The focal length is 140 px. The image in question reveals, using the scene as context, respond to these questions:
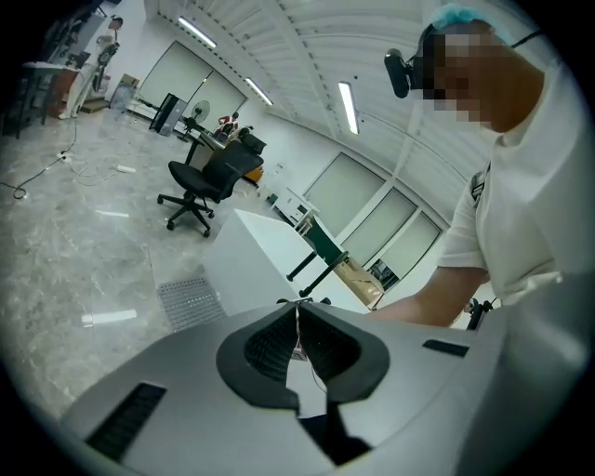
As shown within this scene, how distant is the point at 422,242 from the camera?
2.645m

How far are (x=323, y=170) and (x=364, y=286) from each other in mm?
3210

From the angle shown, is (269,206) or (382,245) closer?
(382,245)

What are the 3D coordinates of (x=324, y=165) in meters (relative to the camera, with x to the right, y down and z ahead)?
(0.819, -1.995, 3.733)

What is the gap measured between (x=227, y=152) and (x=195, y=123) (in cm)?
425.3

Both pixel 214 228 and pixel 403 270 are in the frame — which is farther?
pixel 403 270

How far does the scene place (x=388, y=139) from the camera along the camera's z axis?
88.50 inches

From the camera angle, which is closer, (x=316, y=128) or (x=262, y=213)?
(x=262, y=213)

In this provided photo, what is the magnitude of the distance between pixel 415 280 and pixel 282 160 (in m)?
5.078

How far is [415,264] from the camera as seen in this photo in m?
2.696

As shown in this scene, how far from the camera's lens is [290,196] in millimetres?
3607

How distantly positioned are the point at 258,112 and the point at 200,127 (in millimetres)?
2316

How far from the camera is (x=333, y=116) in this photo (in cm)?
268.3

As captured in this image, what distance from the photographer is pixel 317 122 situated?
3.619 m

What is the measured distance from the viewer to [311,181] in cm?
386.8

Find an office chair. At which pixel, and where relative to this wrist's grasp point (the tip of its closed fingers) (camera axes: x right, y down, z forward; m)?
(203,181), offset (-0.850, -0.542, 0.983)

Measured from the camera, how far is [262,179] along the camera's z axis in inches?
178.72

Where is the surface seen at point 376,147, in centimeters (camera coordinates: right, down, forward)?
(192.2, -210.6, 275.4)

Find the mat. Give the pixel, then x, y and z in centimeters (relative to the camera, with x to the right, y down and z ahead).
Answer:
(191, 300), at (-67.1, 42.1, 73.6)
